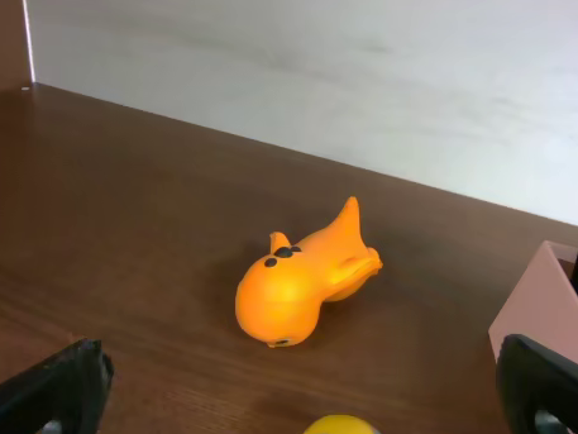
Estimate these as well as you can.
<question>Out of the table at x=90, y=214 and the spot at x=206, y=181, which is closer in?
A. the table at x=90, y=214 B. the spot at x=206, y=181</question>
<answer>A</answer>
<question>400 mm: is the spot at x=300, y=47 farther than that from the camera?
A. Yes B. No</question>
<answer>A</answer>
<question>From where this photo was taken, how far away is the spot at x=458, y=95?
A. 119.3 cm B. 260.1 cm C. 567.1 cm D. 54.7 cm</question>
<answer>D</answer>
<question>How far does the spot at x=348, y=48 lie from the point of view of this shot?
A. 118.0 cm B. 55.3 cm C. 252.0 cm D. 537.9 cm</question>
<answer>B</answer>
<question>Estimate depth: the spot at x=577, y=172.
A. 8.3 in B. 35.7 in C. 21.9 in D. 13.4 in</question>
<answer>C</answer>
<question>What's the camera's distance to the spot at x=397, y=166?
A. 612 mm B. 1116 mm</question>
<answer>A</answer>
